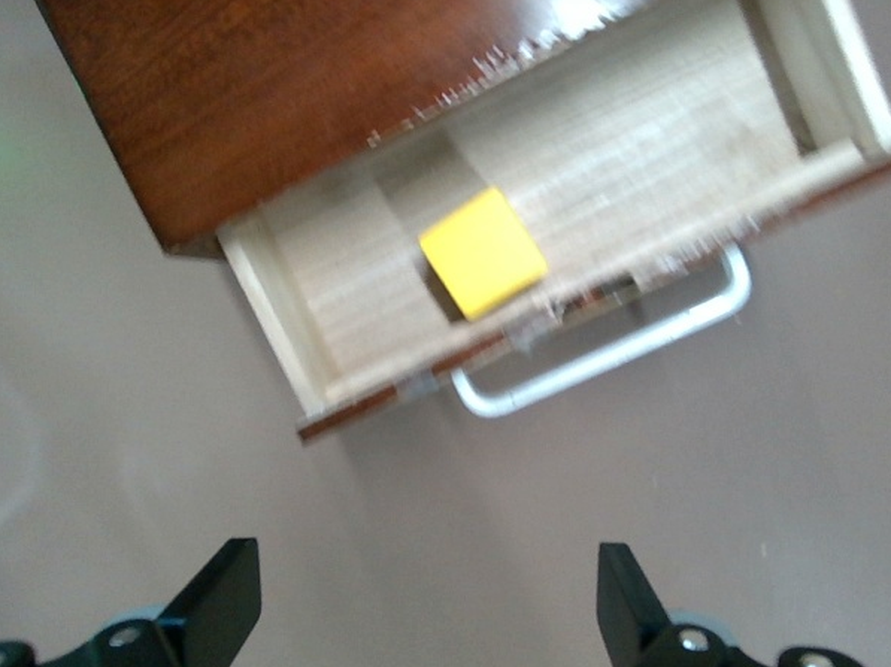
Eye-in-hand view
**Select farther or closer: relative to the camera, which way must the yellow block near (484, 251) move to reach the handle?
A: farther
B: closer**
A

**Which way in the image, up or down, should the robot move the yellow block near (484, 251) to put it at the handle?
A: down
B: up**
A

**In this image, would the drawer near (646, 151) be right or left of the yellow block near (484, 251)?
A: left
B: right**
B

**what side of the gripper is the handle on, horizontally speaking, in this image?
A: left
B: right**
B

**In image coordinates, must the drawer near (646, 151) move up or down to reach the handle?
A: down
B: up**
A

